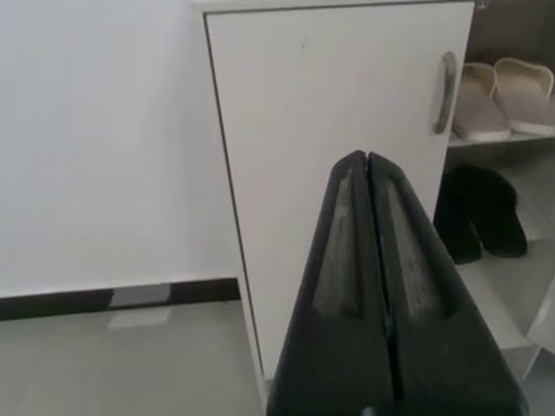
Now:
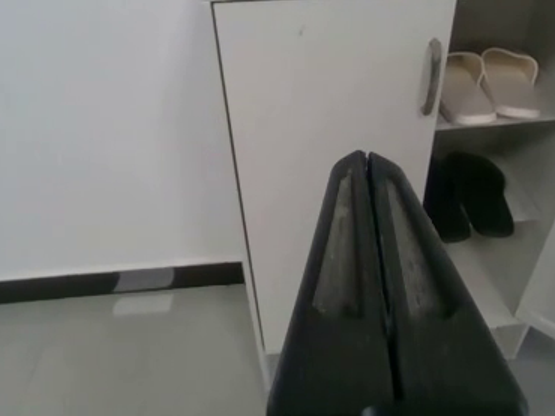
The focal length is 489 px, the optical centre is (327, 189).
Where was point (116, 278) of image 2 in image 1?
[110, 295]
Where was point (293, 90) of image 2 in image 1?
[294, 107]
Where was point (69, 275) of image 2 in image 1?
[60, 292]
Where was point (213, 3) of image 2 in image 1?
[206, 14]
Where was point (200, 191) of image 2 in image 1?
[196, 205]
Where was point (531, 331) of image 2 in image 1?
[543, 353]
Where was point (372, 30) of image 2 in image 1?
[381, 43]
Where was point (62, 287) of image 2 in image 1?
[52, 304]
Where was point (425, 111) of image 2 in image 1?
[437, 129]
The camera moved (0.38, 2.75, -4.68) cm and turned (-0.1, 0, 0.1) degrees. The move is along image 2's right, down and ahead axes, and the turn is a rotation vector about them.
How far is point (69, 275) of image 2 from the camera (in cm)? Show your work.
In image 1: (60, 292)
Lens distortion: small
With the camera's turn undone = (60, 292) rotated by (0.1, 0, -0.1) degrees = (60, 292)
Disparity in y = 292 - 275 = 17 px
Pixels from centre = 292 - 189 = 103 px
Depth = (focal length × move down - pixels from centre × move ahead) / disparity = (489 × 2.75 - 103 × (-4.68)) / 17 = (1344.75 - (-482.04)) / 17 = 1826.79 / 17 = 107.5 cm
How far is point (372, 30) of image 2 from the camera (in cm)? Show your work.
In image 1: (381, 43)
Lens distortion: small
With the camera's turn undone = (381, 43) rotated by (0.1, 0, -0.1) degrees = (381, 42)
Disparity in y = 42 - 30 = 12 px
Pixels from centre = 42 - 189 = -147 px
Depth = (focal length × move down - pixels from centre × move ahead) / disparity = (489 × 2.75 - (-147) × (-4.68)) / 12 = (1344.75 - 687.96) / 12 = 656.79 / 12 = 54.7 cm
